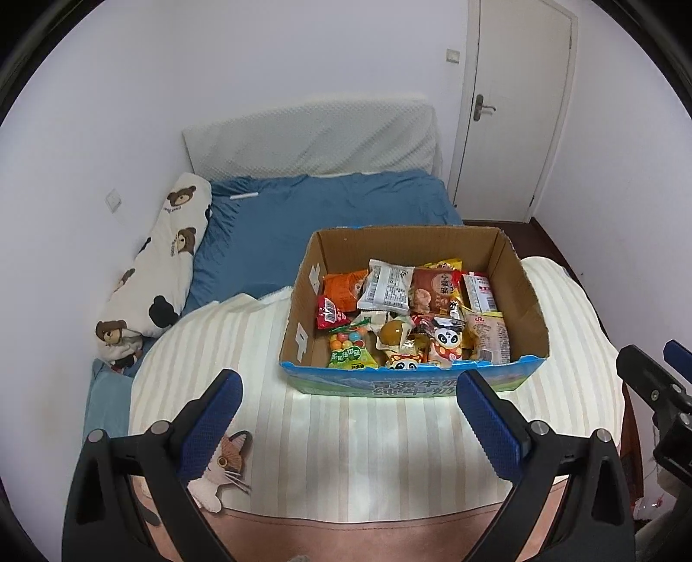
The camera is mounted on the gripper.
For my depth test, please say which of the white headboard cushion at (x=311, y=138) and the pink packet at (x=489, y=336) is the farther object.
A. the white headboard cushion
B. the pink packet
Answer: A.
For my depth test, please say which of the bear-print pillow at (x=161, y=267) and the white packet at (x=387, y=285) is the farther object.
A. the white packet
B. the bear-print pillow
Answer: B.
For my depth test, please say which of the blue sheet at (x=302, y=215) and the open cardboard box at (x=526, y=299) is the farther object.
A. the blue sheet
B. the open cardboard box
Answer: A.
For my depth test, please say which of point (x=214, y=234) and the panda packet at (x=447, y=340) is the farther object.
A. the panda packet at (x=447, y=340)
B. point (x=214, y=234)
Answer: B.
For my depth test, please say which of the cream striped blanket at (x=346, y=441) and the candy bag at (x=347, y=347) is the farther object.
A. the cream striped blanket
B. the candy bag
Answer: B.
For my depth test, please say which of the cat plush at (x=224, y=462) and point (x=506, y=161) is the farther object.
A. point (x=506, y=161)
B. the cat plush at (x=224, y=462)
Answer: A.
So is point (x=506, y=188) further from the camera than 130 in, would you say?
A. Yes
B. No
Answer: B.
